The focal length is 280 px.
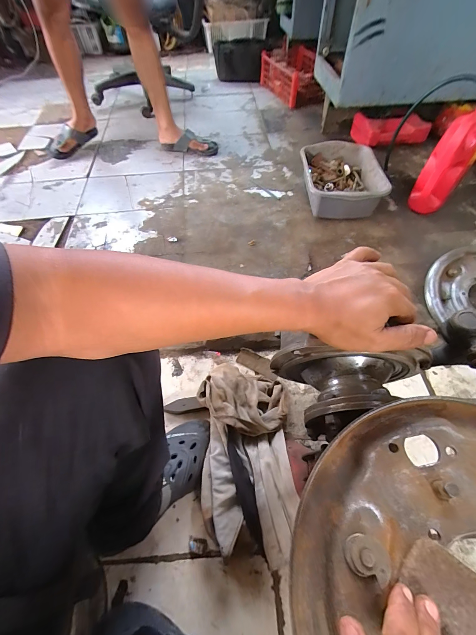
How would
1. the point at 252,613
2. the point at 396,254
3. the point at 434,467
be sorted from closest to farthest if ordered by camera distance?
the point at 434,467 < the point at 252,613 < the point at 396,254

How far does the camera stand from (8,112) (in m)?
1.34

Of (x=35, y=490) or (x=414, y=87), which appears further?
(x=414, y=87)

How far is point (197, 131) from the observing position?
125.8cm

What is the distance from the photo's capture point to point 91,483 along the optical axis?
0.26 m

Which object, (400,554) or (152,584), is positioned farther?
(152,584)

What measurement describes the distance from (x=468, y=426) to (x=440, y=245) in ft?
2.50

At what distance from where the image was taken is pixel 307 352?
1.105 feet

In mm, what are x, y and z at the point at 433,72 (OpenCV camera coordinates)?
(614, -767, 887)

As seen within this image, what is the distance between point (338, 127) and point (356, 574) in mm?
1368

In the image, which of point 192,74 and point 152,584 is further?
point 192,74

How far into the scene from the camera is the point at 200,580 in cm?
48.9

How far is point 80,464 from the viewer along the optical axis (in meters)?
0.25

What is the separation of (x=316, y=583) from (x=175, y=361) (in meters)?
0.55

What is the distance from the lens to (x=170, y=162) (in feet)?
3.81

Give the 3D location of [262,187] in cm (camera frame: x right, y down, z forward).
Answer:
(9.1, -48.9, 106.9)

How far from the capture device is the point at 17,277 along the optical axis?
183 mm

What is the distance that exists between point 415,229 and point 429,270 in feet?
0.79

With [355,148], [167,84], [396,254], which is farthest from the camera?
[167,84]

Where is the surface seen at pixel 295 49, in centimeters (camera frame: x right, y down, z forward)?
(26.3, -122.2, 129.3)

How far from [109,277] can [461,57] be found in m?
1.24

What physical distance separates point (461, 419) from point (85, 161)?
1420 millimetres

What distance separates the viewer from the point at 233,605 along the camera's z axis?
0.47 metres
